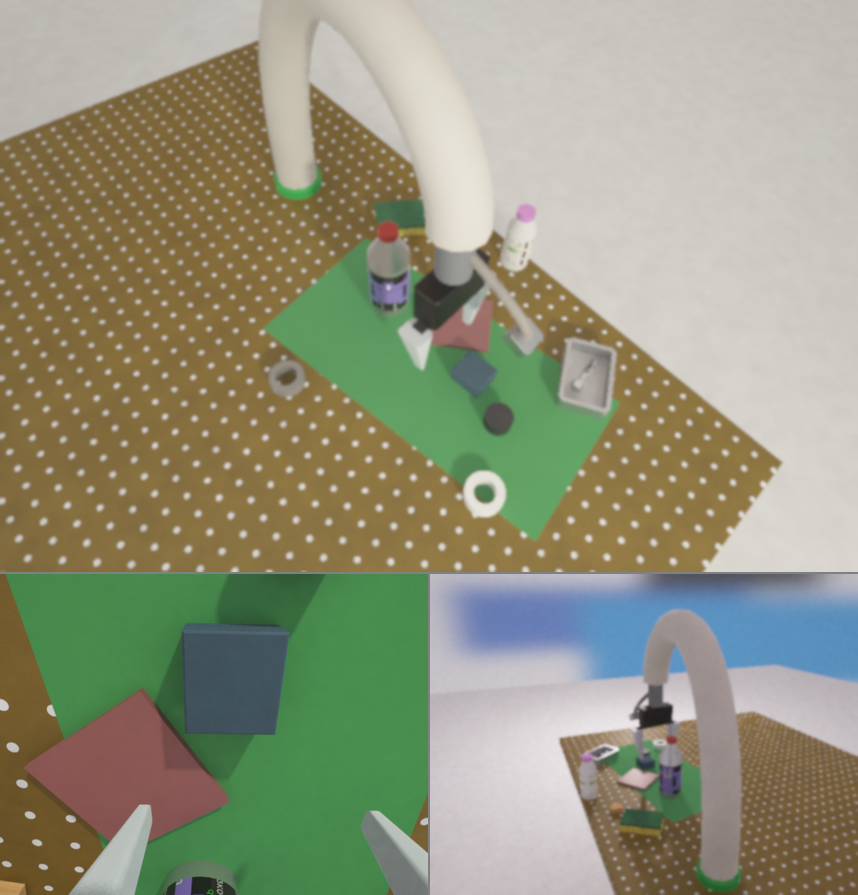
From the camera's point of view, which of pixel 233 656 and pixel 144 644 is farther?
pixel 144 644

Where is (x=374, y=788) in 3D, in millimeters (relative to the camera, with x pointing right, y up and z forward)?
(115, -39, 200)

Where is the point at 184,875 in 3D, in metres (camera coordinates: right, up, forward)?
(-0.024, -0.115, 0.226)

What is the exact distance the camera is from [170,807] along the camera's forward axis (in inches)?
7.76

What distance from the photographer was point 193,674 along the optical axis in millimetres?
131

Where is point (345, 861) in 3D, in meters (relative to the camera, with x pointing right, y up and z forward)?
(0.112, -0.109, 0.238)

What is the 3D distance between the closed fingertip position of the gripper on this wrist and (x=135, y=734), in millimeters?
87

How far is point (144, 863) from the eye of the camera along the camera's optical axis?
0.238 m

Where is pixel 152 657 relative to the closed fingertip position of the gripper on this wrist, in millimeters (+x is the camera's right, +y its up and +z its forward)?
(-55, 82, 21)

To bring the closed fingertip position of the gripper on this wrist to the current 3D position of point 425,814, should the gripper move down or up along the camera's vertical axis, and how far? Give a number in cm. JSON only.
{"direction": "down", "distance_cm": 2.2}

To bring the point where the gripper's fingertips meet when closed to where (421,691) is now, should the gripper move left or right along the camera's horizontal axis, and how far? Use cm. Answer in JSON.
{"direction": "right", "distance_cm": 10.2}

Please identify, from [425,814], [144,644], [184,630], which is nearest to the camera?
[184,630]

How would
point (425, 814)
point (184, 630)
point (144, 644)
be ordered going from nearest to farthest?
point (184, 630), point (144, 644), point (425, 814)

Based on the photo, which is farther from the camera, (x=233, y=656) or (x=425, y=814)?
(x=425, y=814)

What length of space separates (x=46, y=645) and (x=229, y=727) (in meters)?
0.109

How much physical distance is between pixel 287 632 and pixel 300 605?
3.1cm

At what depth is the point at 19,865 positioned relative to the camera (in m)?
0.238

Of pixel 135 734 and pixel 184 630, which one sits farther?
pixel 135 734

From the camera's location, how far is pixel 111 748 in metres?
0.174

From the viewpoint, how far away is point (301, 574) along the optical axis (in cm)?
13.6

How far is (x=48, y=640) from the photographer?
15.0 cm

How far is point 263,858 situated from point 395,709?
153mm

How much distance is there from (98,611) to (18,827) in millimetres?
181

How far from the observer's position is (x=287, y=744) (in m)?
0.182

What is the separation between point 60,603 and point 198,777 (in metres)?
0.125

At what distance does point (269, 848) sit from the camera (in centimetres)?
22.9

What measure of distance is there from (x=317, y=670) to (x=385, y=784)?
0.339 ft
